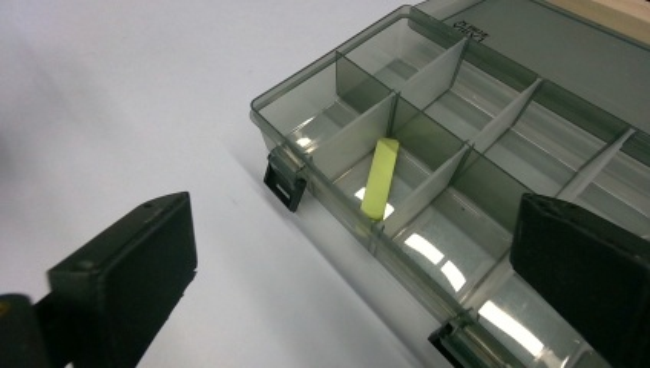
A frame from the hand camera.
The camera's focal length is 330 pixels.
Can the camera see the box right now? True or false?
true
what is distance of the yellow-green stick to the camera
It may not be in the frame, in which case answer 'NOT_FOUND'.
Roughly 194 millimetres.
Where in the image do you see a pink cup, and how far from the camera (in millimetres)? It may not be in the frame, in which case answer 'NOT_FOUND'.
NOT_FOUND
